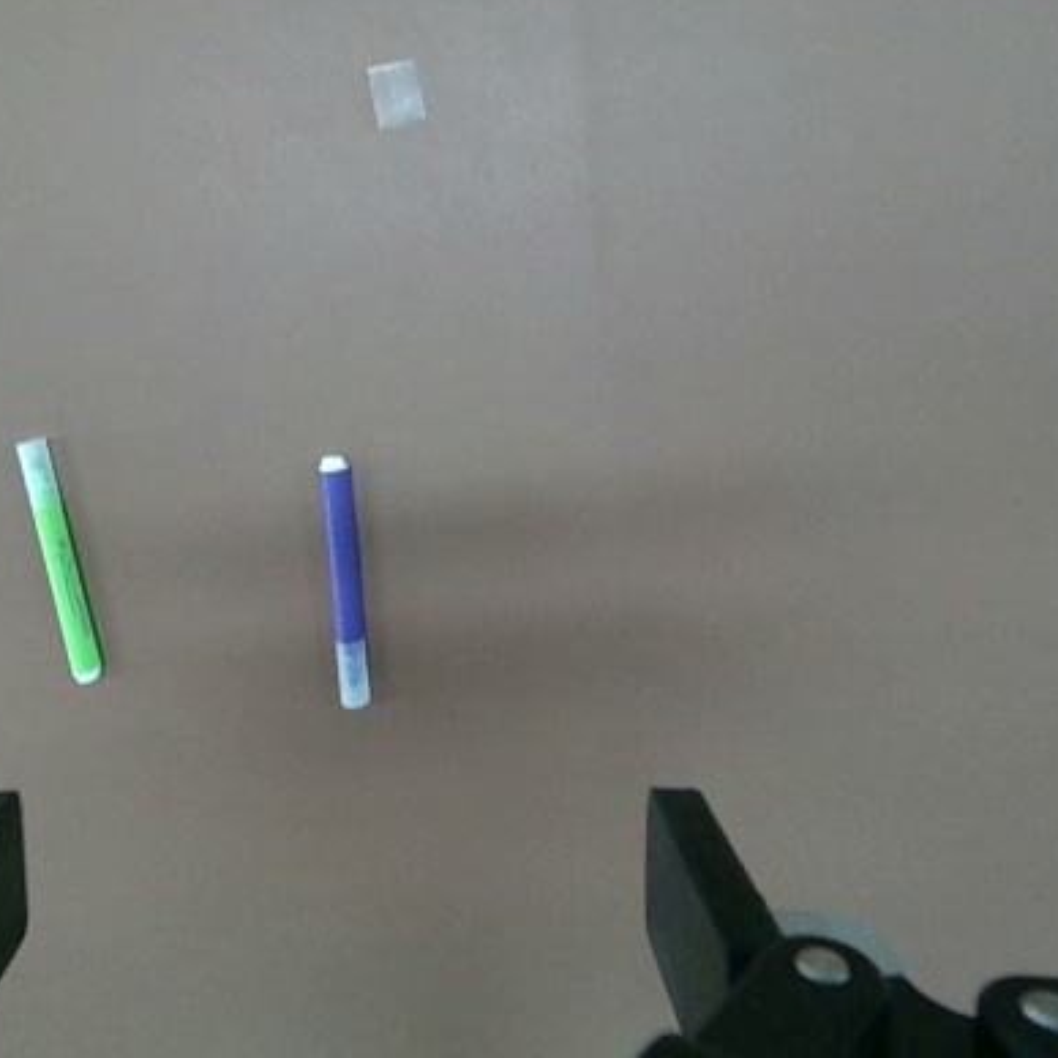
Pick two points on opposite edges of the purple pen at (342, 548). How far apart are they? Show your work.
Physical size ≈ 13.6 cm
Opposite edges: (334, 455), (357, 708)
Size in pixels = √((357 − 334)² + (708 − 455)²) = 254 px
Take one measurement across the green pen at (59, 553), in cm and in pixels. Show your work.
Physical size ≈ 13.2 cm
Opposite edges: (31, 439), (91, 679)
Size in pixels = √((91 − 31)² + (679 − 439)²) = 247 px
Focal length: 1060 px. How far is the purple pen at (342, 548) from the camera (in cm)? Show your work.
Distance from the camera = focal length × physical size / size in pixels = 1060 × 13.6 / 254 = 56.8 cm
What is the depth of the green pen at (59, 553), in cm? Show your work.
Distance from the camera = focal length × physical size / size in pixels = 1060 × 13.2 / 247 = 56.6 cm
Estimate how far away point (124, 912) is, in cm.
58.7
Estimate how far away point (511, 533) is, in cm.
54.5
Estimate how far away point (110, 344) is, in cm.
54.7
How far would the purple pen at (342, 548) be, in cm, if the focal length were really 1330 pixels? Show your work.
Distance from the camera = focal length × physical size / size in pixels = 1330 × 13.6 / 254 = 71.2 cm
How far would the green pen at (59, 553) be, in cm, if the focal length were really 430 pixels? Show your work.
Distance from the camera = focal length × physical size / size in pixels = 430 × 13.2 / 247 = 23.0 cm
